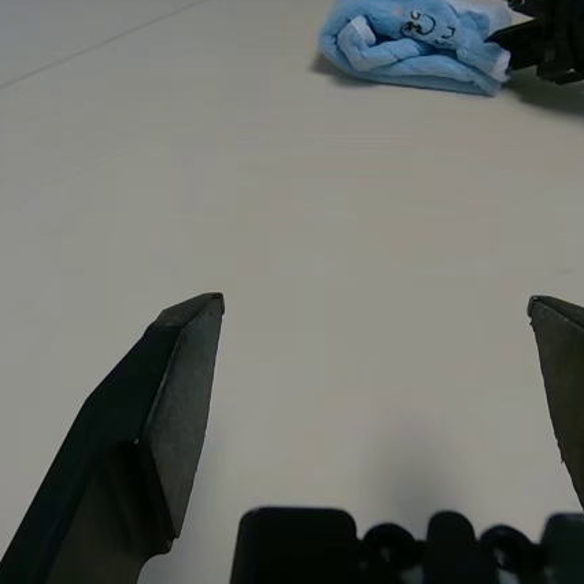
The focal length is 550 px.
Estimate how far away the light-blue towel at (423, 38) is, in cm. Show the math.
True span ≈ 14.1 cm
Edge pixels: (324, 26), (502, 48)
Apparent span = √((502 − 324)² + (48 − 26)²) = 179 px
Distance from the camera = focal length × true span / apparent span = 550 × 14.1 / 179 = 43.3 cm
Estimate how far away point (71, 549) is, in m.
0.062
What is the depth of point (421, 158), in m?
0.359
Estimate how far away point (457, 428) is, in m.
0.206
